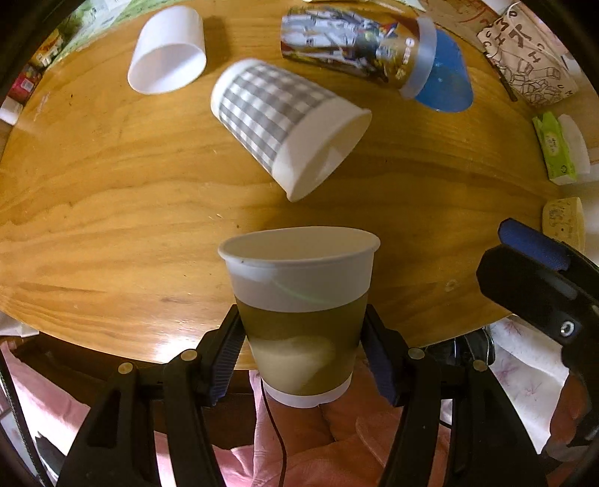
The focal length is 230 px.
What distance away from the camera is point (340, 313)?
7.6 cm

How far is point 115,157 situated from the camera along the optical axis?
0.138 metres

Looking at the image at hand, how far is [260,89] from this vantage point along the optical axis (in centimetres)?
9.8

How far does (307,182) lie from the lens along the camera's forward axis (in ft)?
0.411

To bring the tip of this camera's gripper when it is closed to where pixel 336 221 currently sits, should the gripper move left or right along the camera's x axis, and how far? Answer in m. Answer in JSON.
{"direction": "right", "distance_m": 0.026}

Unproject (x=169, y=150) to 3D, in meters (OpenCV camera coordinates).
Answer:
(-0.101, -0.078, 0.146)

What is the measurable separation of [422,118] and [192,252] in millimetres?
234

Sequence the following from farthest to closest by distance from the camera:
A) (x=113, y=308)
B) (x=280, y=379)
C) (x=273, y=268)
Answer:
(x=113, y=308) → (x=280, y=379) → (x=273, y=268)

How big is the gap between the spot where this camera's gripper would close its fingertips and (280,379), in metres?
0.049

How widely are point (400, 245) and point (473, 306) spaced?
0.390 feet

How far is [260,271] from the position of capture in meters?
0.068

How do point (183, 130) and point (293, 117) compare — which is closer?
point (293, 117)

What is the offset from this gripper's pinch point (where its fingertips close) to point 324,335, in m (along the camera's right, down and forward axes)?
(0.009, -0.005, -0.055)

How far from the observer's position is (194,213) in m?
0.150

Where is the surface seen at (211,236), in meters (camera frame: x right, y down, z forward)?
(-0.062, -0.010, 0.152)

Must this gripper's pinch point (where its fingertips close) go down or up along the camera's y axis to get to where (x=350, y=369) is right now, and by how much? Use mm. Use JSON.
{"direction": "down", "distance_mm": 22}

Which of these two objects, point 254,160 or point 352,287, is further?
point 254,160

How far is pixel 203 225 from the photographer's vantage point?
0.151 meters

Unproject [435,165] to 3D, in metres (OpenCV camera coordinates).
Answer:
(0.125, -0.078, 0.175)

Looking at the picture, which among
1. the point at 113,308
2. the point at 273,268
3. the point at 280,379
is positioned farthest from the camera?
the point at 113,308

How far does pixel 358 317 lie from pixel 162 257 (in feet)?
0.460

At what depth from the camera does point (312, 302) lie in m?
0.071

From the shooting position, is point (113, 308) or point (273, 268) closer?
point (273, 268)

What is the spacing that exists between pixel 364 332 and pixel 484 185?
8.74 inches

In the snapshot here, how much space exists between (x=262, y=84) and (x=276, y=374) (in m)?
0.141

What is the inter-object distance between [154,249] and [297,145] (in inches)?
5.00

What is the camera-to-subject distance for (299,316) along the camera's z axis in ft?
0.236
